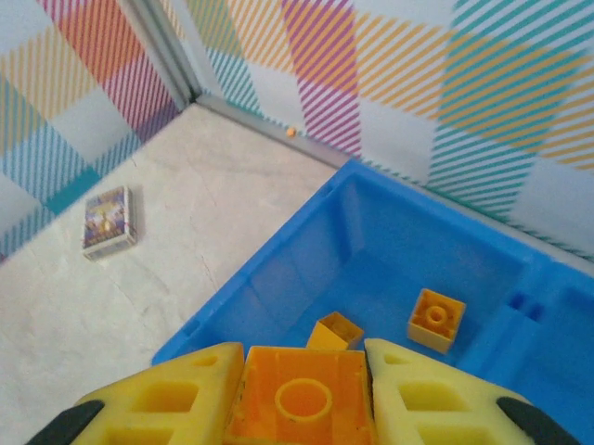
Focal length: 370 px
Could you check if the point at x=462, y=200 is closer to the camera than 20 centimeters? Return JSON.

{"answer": false}

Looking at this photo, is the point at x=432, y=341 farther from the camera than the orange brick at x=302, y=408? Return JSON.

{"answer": true}

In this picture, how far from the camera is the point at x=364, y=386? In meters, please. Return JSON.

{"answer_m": 0.07}

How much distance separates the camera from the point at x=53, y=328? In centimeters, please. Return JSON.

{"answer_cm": 39}

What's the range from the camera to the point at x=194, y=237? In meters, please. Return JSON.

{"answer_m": 0.42}

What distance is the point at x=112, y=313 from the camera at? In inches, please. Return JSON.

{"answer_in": 15}

